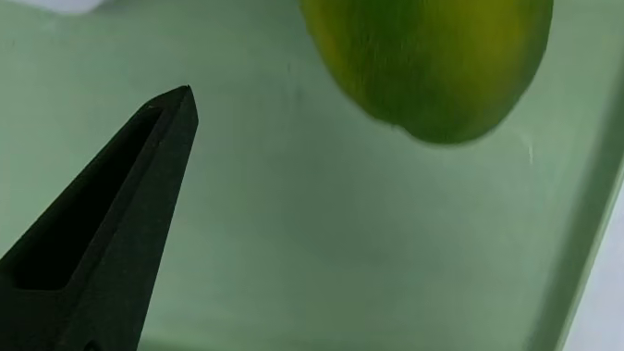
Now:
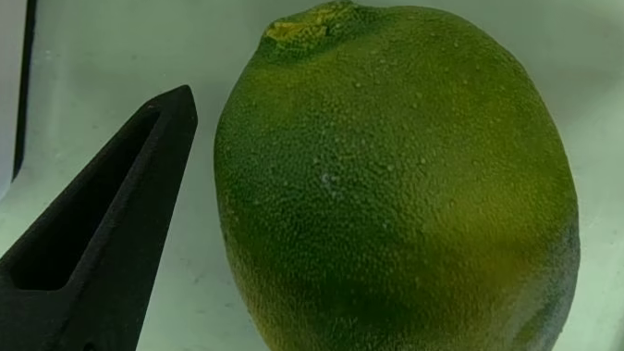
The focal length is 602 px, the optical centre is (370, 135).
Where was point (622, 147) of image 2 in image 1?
out of view
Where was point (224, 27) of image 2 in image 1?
out of view
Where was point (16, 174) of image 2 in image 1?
out of view
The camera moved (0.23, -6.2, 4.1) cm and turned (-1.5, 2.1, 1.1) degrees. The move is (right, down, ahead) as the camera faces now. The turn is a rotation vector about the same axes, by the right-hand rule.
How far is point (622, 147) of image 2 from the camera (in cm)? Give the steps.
Same point in image 1: out of view, so can't triangulate
Estimated depth ≈ 14.8 cm
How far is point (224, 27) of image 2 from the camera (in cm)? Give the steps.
Same point in image 1: out of view, so can't triangulate
Estimated depth ≈ 13.7 cm
